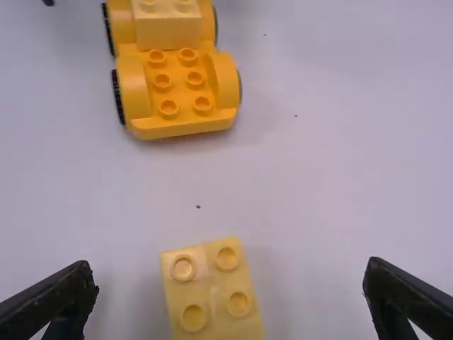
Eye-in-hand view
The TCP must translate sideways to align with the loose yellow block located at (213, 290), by 0.6 cm to the left.
